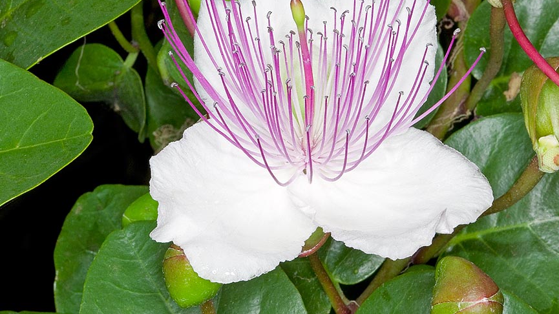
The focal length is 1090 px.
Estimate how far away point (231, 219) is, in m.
0.183
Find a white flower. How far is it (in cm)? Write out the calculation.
Location: (308, 131)
Edge pixels: (176, 242), (435, 22)
Size in the image = sqrt((435 - 176)^2 + (242 - 22)^2) = 340 px
Physical size ≈ 5.9 cm
Depth = focal length * physical size / size in the image = 1090 * 5.9 / 340 = 18.9 cm
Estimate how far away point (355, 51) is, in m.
0.194
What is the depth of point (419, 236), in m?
0.178
